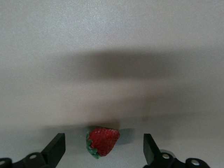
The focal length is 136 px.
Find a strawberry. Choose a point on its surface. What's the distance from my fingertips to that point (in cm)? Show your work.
Where the fingertips would meet: pixel (104, 136), depth: about 16.4 cm
Strawberry: pixel (102, 141), depth: about 14.0 cm
Forward = object depth - fingertip depth = 14.0 - 16.4 = -2.4 cm
Right of the fingertips: about 0.0 cm
Down from the fingertips: about -0.4 cm
Distance = sqrt(forward^2 + right^2 + down^2) = sqrt((-2.4)^2 + 0.0^2 + (-0.4)^2) = 2.4 cm
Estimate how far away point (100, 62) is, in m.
0.14
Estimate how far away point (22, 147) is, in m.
0.17
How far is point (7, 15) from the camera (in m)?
0.12
